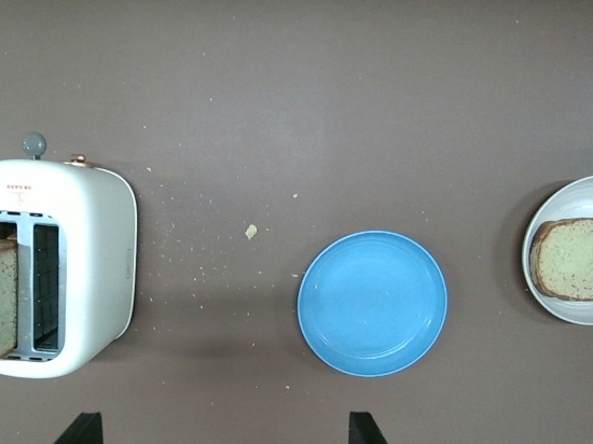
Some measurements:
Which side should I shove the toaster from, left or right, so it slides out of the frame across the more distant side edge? left
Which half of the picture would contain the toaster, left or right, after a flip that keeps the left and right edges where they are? left
